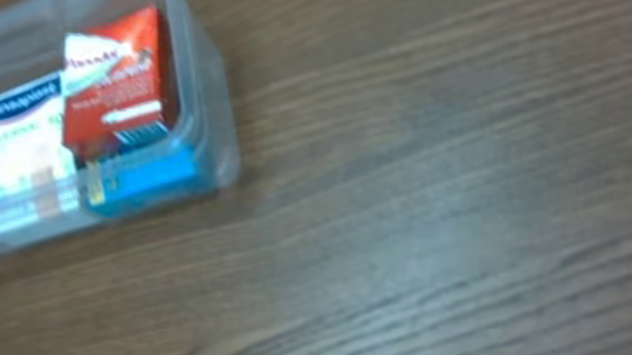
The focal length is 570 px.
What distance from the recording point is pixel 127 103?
0.34m

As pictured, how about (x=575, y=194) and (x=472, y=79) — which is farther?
(x=472, y=79)

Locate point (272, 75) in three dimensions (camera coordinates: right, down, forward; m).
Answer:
(-0.032, -0.072, 0.404)

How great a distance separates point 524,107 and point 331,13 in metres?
0.15

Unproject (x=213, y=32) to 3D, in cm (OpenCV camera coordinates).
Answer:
(-7.9, -11.0, 42.8)

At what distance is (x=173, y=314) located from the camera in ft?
1.21

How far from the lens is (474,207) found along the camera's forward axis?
1.123 feet

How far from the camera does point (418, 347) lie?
327mm

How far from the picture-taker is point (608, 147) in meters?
0.33

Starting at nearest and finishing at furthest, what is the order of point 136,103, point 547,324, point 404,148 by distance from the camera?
point 547,324
point 136,103
point 404,148

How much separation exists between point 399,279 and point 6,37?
30.5 centimetres

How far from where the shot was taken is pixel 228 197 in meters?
0.39

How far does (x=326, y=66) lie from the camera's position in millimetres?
394

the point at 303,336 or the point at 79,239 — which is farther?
the point at 79,239

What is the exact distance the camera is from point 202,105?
1.065 feet

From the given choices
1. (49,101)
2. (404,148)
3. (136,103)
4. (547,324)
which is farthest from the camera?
(49,101)

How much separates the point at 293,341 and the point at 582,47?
0.820 feet

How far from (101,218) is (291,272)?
14.2 cm

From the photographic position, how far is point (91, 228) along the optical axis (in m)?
0.40

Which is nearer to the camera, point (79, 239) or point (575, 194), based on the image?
point (575, 194)

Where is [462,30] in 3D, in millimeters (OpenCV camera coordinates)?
(94, -95, 377)

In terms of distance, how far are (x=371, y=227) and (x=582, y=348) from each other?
131 millimetres

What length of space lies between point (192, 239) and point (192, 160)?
59 millimetres
